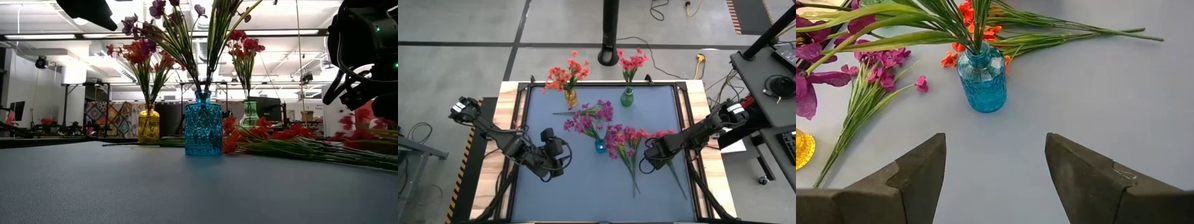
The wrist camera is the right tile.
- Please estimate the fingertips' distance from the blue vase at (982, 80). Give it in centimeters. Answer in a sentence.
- The blue vase at (982, 80) sits 17.2 centimetres from the gripper's fingertips.
